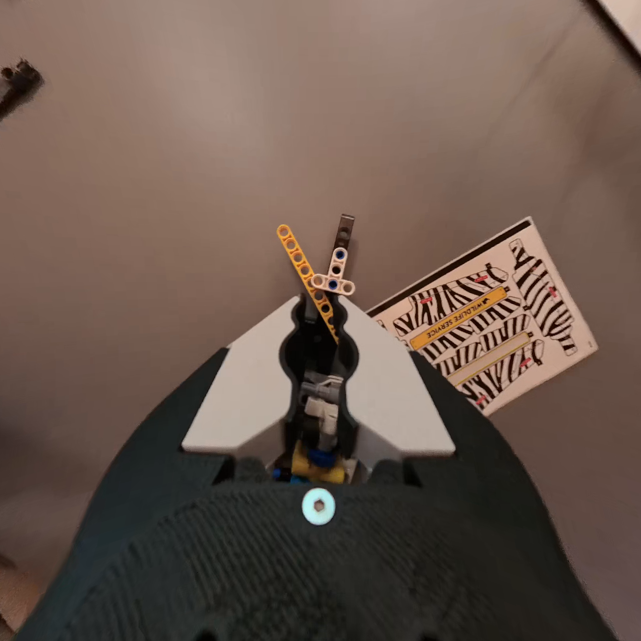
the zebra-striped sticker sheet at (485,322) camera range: 184mm.
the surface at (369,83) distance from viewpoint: 171mm.
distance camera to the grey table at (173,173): 165mm.
